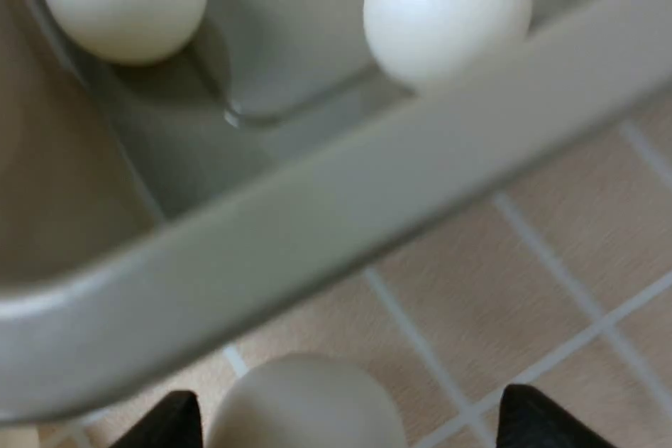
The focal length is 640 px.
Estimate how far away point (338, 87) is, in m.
0.174
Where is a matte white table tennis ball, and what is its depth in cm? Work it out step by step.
Location: (304, 446)
Edges: (209, 432), (404, 432)
Apparent size = 404 - 209 = 195 px
Physical size ~ 3.6 cm
Distance = focal length * physical size / apparent size = 640 * 3.6 / 195 = 11.8 cm
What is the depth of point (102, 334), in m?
0.066
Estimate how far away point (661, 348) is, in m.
0.152
